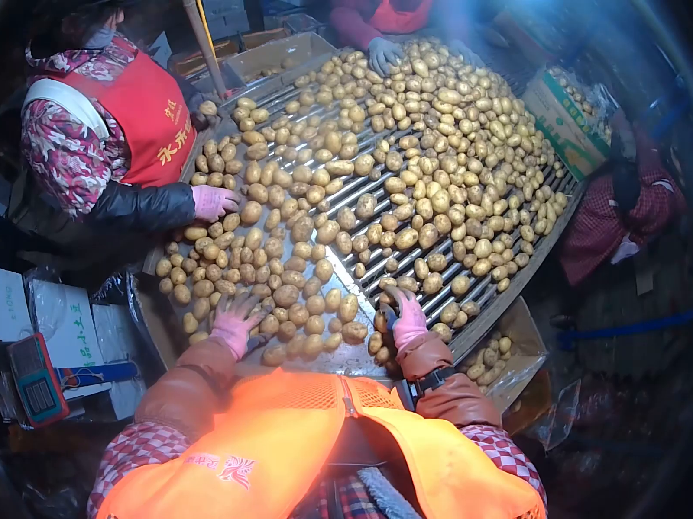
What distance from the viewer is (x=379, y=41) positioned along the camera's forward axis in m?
0.662

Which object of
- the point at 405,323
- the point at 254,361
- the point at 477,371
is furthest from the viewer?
the point at 477,371

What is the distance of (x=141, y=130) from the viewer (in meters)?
0.382

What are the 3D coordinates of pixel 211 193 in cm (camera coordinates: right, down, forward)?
(-31.3, -15.5, 55.0)

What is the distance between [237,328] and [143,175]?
0.425 m

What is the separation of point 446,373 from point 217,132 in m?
0.885

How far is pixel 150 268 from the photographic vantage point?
0.553m

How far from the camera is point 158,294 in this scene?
0.715m

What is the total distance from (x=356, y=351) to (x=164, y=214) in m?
0.534

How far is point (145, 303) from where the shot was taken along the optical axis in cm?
63.6

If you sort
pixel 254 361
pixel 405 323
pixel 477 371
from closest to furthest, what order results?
pixel 405 323 → pixel 254 361 → pixel 477 371

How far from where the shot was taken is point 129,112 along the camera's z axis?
1.105 ft

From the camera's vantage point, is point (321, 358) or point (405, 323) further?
point (321, 358)

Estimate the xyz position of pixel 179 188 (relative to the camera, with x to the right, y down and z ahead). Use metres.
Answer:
(-0.362, -0.156, 0.485)

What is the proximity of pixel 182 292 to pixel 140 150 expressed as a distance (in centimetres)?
35.1

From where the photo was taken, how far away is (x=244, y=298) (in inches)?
22.01

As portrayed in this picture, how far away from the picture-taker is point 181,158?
55.6 centimetres

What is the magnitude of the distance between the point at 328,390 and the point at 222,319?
335mm

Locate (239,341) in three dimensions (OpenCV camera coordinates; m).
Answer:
(-0.223, 0.178, 0.517)

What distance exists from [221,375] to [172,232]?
1.290 ft

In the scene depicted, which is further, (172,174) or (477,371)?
(477,371)

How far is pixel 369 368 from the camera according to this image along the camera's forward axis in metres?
0.599

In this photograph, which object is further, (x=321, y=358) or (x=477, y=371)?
(x=477, y=371)
